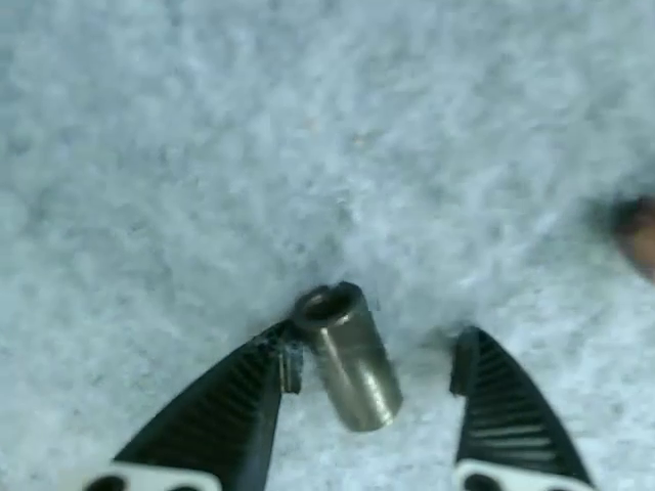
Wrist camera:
does the camera sit more than 16 centimetres from the loose sleeve seen at x=350, y=360
Return a boolean. Answer: False
does the camera sit more than 5 centimetres from the spot at x=337, y=349
Return a boolean. Answer: True
does the camera sit more than 8 centimetres from the spot at x=49, y=196
Return a boolean. Answer: True
does the camera sit more than 20 centimetres from the spot at x=24, y=214
Return a boolean. Answer: False
does the camera sit more than 5 centimetres from the spot at x=353, y=139
Return a boolean. Answer: True
